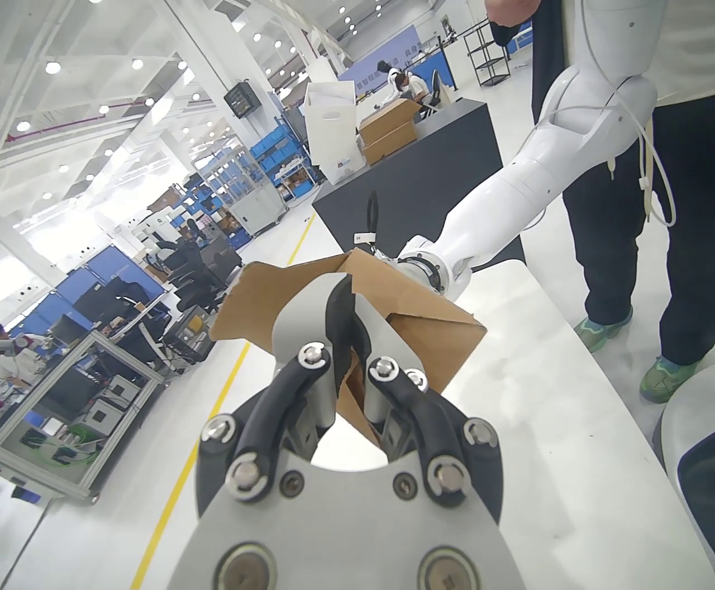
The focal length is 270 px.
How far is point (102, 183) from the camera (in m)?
6.130
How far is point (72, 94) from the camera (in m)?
5.045
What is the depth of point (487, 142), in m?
0.925
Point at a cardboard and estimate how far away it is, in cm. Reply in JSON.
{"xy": [405, 134], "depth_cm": 99.5}
